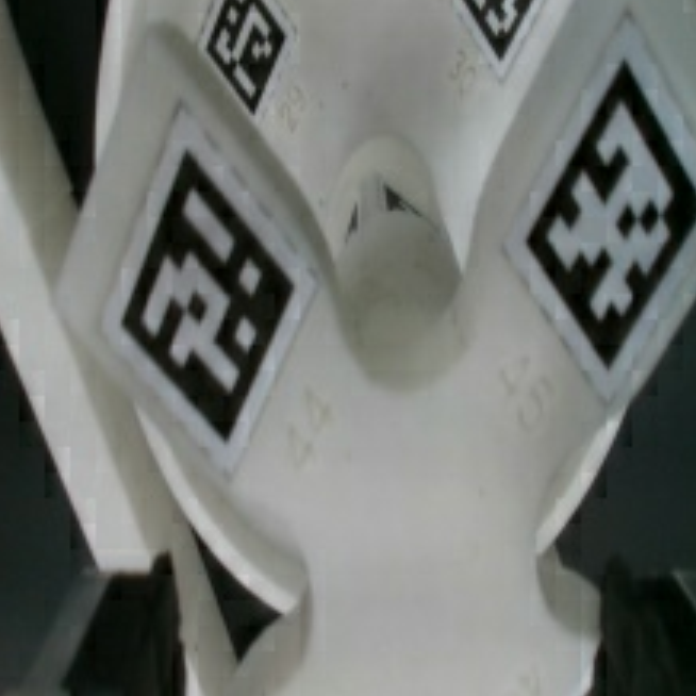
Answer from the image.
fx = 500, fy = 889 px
**Question:** Which has more distance from the camera: the surface at (467, 75) or the surface at (301, 512)?
A. the surface at (467, 75)
B. the surface at (301, 512)
**Answer:** A

**Question:** Who's closer to the camera, the surface at (646, 557) or the surface at (241, 65)?
A. the surface at (646, 557)
B. the surface at (241, 65)
**Answer:** B

**Question:** Estimate the distance between the camera and the surface at (43, 493).
A. 135 mm
B. 650 mm
C. 228 mm
D. 385 mm
**Answer:** C

**Question:** How far is the surface at (643, 368) from where the picture was taken?
A. 84 mm
B. 49 mm
**Answer:** A

